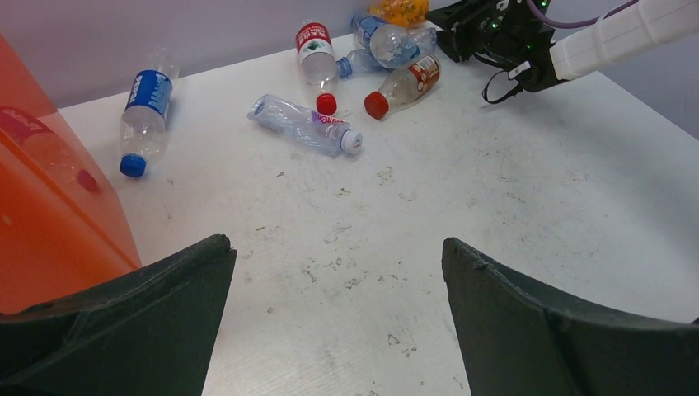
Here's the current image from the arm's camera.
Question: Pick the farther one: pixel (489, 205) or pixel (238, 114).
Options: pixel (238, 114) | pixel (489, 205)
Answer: pixel (238, 114)

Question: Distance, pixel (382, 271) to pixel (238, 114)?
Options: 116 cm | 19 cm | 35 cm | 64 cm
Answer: 35 cm

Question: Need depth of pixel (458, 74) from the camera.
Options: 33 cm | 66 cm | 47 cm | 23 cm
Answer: 66 cm

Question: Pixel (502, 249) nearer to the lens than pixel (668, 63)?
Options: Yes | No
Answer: Yes

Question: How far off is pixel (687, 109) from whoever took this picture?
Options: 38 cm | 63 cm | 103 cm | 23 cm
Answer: 63 cm

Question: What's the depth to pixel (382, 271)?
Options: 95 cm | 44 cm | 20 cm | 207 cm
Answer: 44 cm

